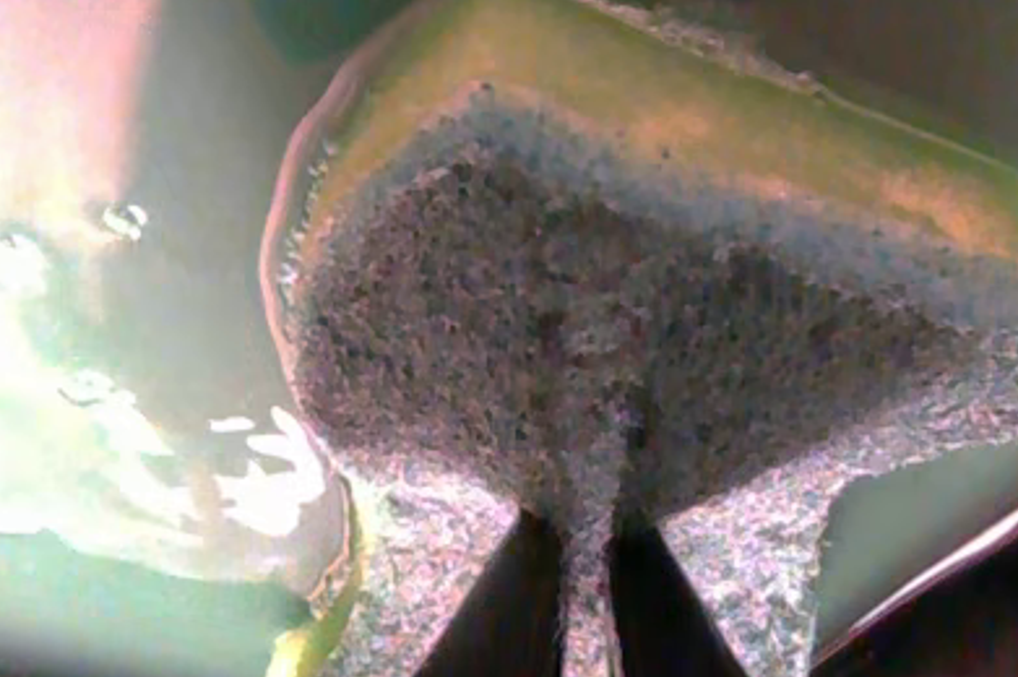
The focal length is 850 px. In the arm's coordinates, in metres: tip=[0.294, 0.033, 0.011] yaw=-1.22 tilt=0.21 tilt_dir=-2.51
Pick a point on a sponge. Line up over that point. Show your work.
Sponge: at (777, 326)
Going straight down, the gripper lands at: (568, 428)
Error right in the picture ≈ 0.016 m
Error up in the picture ≈ 0.038 m
Picture right, in the arm's axes = (cos(yaw), sin(yaw)) = (cos(-1.22), sin(-1.22)) = (0.344, -0.939)
Picture up, in the arm's axes = (-sin(yaw), cos(yaw)) = (0.939, 0.344)
Move = error right × picture right + error up × picture up = 0.016 × (0.344, -0.939) + 0.038 × (0.939, 0.344) = (0.041, -0.002) m
Goal = tip + move = (0.294, 0.033) + (0.041, -0.002) = (0.335, 0.031) m
Length of the move = √(0.041² + (-0.002)²) = 0.041 m
Lined up before the move (within 0.02 m)? 0.041 ≥ 0.02, so no
